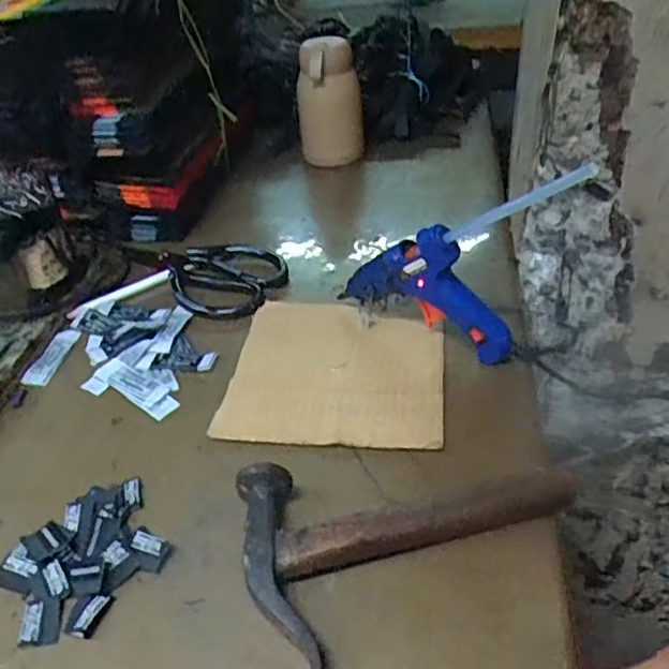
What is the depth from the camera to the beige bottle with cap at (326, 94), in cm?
76.7
